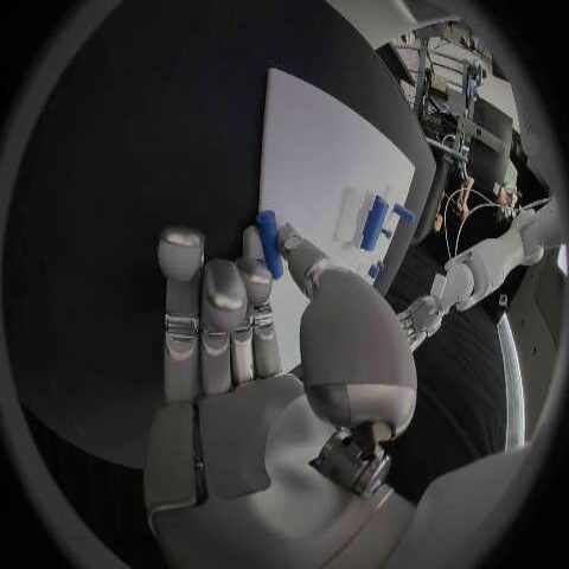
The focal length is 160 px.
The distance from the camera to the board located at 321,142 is 112 millimetres.
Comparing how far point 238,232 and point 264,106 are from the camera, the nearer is point 264,106.
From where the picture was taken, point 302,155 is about 110 millimetres away.
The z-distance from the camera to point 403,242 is 480 millimetres.
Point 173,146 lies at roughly 65 millimetres from the camera.
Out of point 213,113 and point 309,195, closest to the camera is point 213,113.
